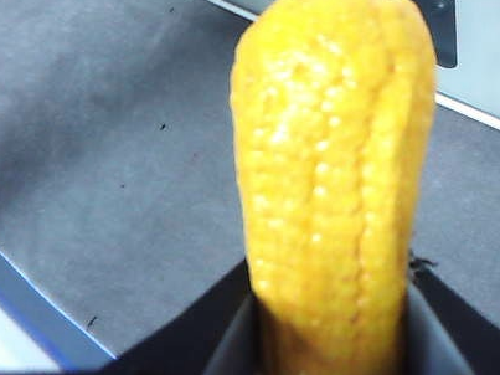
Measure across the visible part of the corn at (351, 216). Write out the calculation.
True size: about 3.0 cm
Edges: (243, 216), (413, 216)
Size in pixels = 413 - 243 = 170 px
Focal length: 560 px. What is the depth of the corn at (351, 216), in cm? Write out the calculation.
Depth = focal length * true size / size in pixels = 560 * 3.0 / 170 = 9.9 cm
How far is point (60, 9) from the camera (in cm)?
54.7
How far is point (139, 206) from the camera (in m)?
0.435
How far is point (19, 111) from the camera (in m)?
0.502
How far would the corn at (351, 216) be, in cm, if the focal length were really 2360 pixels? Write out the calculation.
Depth = focal length * true size / size in pixels = 2360 * 3.0 / 170 = 41.6 cm
